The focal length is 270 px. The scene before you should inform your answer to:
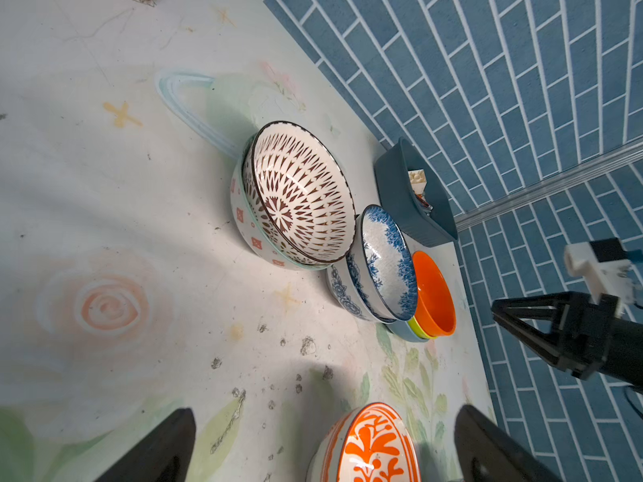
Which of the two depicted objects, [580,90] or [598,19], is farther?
[580,90]

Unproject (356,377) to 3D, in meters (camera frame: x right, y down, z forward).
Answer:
(0.040, 0.145, 0.295)

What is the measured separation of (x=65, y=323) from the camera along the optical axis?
0.14 meters

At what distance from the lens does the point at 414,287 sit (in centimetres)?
31.9

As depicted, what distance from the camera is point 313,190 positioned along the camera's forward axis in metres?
0.27

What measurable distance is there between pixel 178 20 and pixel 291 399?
0.35 meters

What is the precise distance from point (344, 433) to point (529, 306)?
9.81 inches

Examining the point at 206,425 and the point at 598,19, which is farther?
the point at 598,19

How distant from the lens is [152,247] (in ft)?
0.61

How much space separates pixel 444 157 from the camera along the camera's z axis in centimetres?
70.1

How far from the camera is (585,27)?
18.67 inches

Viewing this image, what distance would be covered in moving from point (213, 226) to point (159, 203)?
0.04 meters

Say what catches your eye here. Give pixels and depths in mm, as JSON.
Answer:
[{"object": "leaf-patterned bowl", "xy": [371, 449], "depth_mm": 239}]

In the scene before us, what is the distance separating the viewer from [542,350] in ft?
0.93

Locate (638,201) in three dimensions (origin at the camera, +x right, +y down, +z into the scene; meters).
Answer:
(0.745, -0.087, 0.637)

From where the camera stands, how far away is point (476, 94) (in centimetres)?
56.9

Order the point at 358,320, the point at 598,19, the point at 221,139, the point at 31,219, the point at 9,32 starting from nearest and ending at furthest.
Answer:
1. the point at 31,219
2. the point at 9,32
3. the point at 221,139
4. the point at 358,320
5. the point at 598,19

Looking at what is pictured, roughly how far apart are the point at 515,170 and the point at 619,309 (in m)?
0.59
